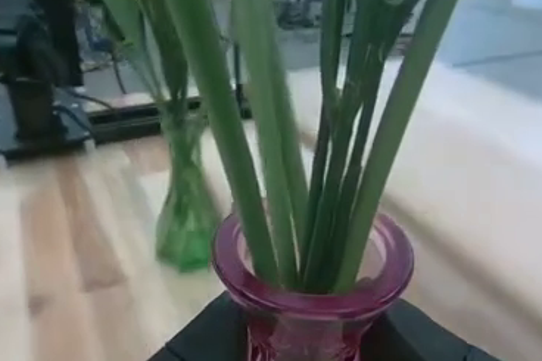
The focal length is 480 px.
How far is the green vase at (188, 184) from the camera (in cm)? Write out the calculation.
True size: about 13.4 cm
Opposite edges: (185, 270), (192, 118)
Apparent size = sqrt((192 - 185)^2 + (270 - 118)^2) = 152 px
Depth = focal length * true size / apparent size = 480 * 13.4 / 152 = 42.3 cm
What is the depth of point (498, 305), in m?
0.198
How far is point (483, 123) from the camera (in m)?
0.333
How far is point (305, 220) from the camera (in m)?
0.089
